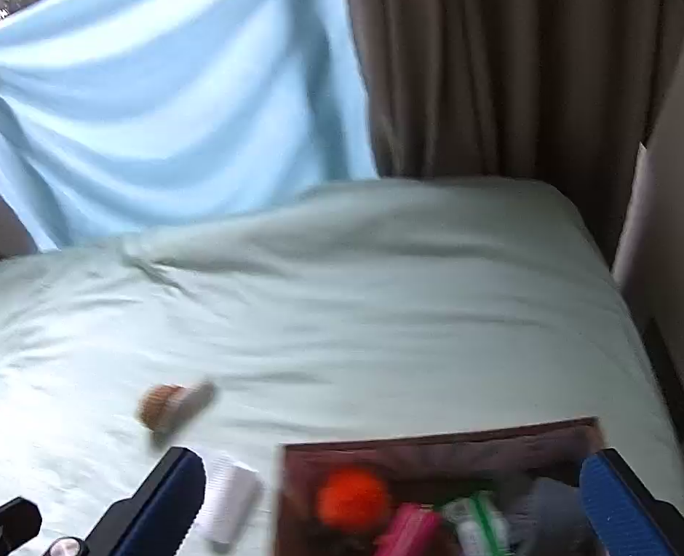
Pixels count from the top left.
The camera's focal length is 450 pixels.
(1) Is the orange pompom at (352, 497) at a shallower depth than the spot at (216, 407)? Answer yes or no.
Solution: yes
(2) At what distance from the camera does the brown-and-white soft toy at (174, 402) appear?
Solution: 564 millimetres
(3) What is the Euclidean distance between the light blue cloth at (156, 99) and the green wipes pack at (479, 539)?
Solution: 1085 millimetres
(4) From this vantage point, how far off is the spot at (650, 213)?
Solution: 694 millimetres
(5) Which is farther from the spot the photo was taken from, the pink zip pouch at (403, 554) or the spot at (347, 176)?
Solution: the spot at (347, 176)
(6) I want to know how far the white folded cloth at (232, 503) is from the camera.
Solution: 455 millimetres
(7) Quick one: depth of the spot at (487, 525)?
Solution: 356 millimetres
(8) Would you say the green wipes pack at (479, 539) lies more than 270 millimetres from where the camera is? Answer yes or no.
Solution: yes
